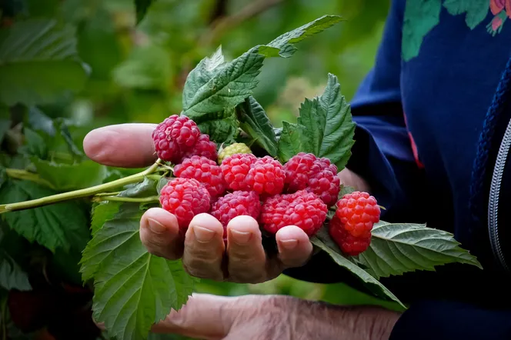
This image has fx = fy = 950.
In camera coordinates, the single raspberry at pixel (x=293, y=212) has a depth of 44 cm.
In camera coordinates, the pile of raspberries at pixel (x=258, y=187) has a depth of 45 cm.
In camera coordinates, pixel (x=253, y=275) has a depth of 46 cm.
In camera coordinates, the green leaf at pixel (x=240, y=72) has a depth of 48 cm.
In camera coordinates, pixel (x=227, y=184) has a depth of 46 cm.
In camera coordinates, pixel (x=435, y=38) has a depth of 58 cm.
